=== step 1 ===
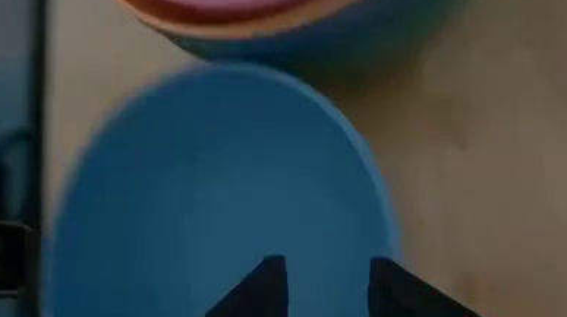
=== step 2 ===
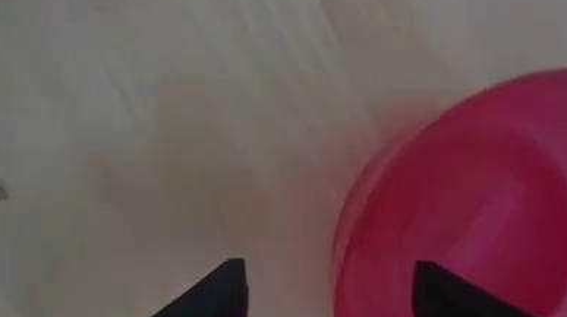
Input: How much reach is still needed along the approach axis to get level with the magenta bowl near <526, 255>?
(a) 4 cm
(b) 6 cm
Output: (b) 6 cm
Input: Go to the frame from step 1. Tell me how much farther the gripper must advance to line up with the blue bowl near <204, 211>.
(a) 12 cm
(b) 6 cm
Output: (a) 12 cm
